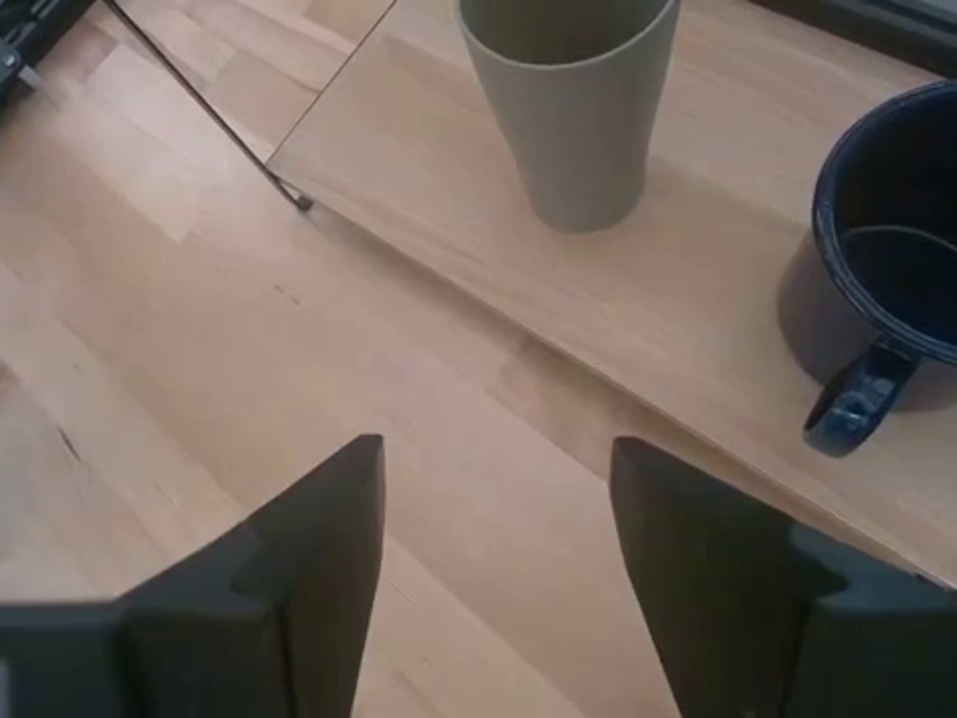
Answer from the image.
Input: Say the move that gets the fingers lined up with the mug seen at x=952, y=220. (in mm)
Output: Right: 201 mm and up: 16 mm
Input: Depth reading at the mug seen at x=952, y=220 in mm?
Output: 273 mm
